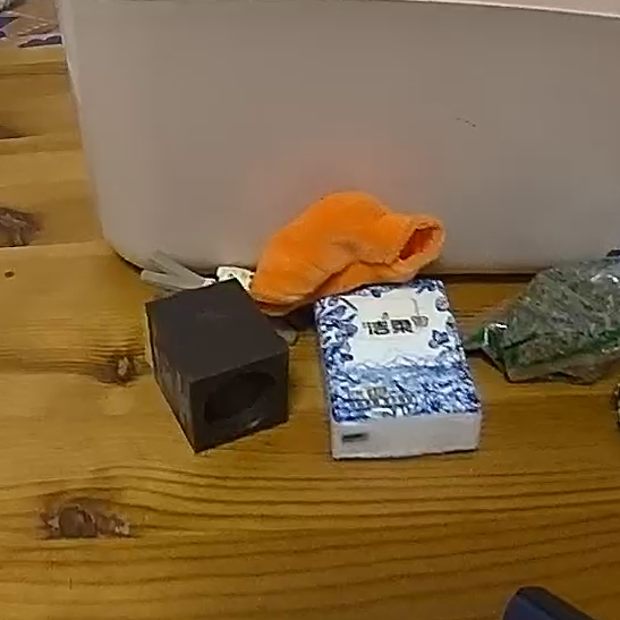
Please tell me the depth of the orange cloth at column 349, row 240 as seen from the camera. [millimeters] 267
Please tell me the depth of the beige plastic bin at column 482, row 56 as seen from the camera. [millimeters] 244
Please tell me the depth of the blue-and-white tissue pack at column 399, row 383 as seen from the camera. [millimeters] 254
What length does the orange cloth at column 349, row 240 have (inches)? 2.4
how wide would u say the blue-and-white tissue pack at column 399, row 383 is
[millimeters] 46
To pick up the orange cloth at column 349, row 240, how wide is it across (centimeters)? 3.2
